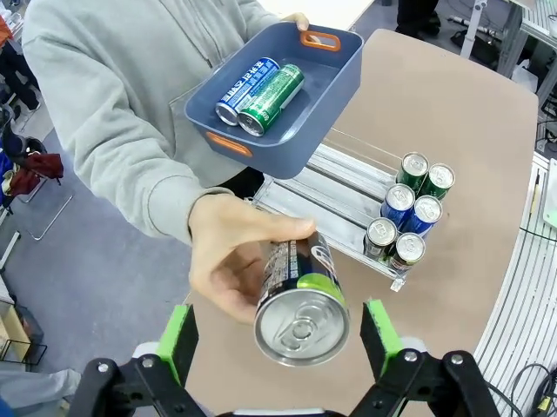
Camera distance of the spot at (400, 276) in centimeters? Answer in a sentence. I'd estimate 58.1cm.
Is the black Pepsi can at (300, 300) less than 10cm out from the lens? no
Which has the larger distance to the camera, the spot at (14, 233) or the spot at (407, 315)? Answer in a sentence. I think the spot at (14, 233).
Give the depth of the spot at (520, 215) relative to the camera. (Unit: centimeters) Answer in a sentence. The depth is 59.4cm.
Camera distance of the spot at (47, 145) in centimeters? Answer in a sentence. I'd estimate 230.8cm.
